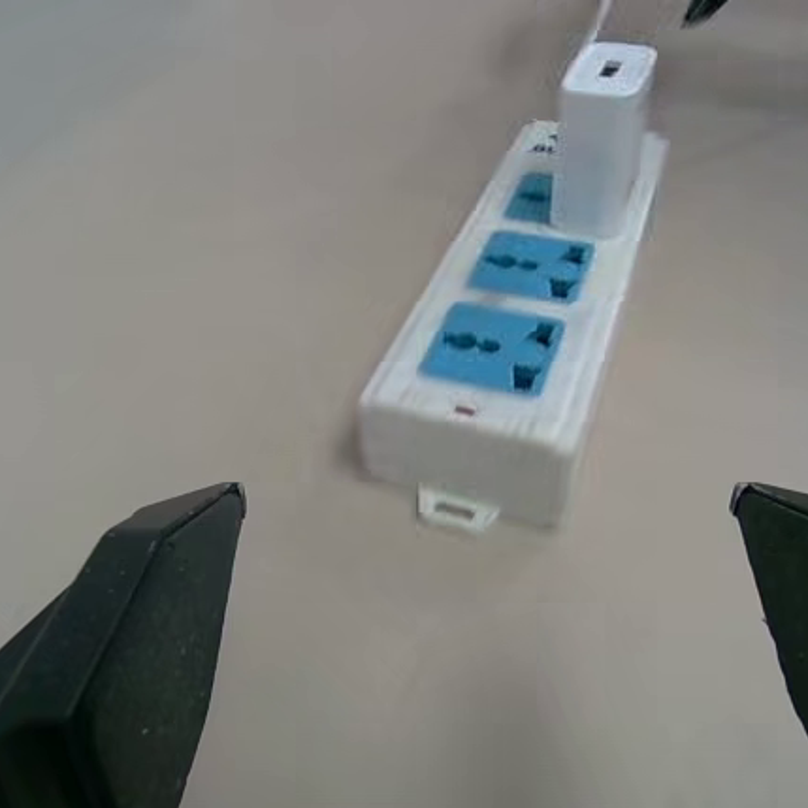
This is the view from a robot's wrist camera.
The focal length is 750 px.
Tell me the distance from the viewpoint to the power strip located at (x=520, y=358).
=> approx. 7.6 inches
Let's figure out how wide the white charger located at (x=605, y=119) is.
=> approx. 1.0 inches
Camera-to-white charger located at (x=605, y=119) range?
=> approx. 8.1 inches
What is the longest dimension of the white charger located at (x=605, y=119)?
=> approx. 2.1 inches
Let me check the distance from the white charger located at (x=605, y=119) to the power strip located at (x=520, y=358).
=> approx. 2.9 inches
